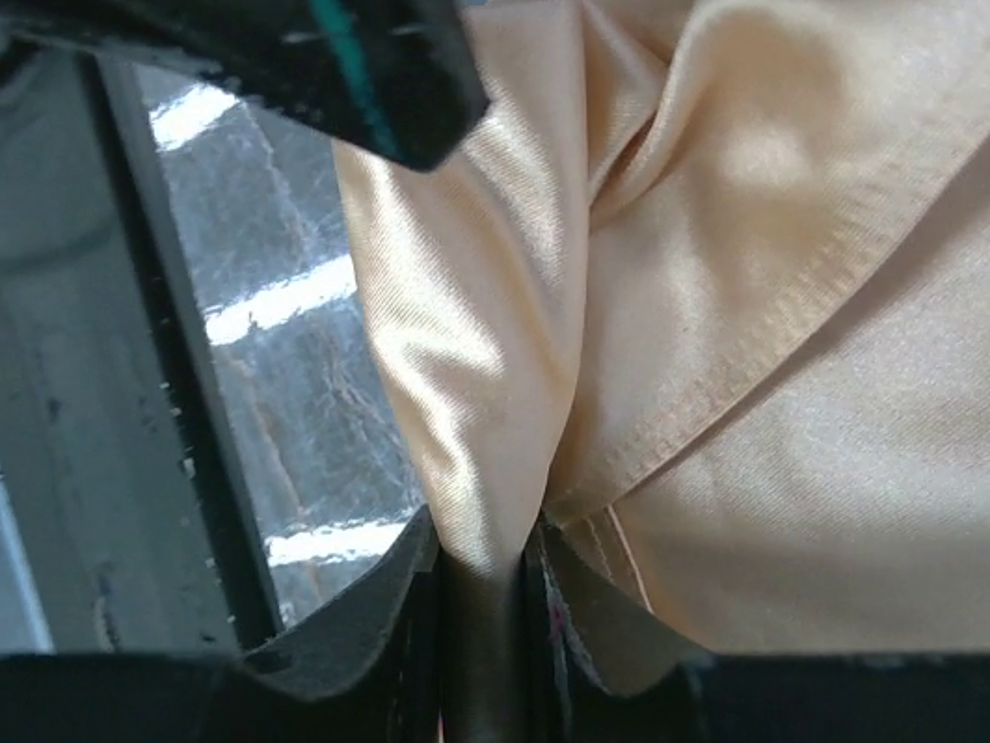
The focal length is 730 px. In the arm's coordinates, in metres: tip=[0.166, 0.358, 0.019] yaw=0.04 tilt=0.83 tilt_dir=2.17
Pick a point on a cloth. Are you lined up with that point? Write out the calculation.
Cloth: pixel (739, 297)
Spot straight below the gripper: (508, 512)
Error right in the image: about 0.047 m
Error up in the image: about 0.046 m
Image right, in the arm's axes = (cos(yaw), sin(yaw)) = (cos(0.04), sin(0.04)) = (0.999, 0.040)
Image up, in the arm's axes = (-sin(yaw), cos(yaw)) = (-0.040, 0.999)
Move = error right * image right + error up * image up = 0.047 * (0.999, 0.040) + 0.046 * (-0.040, 0.999) = (0.045, 0.048) m
Target = tip + move = (0.166, 0.358) + (0.045, 0.048) = (0.211, 0.406) m
Length of the move = sqrt(0.045^2 + 0.048^2) = 0.066 m
Lined up (within 0.02 m)? 0.066 >= 0.02, so no
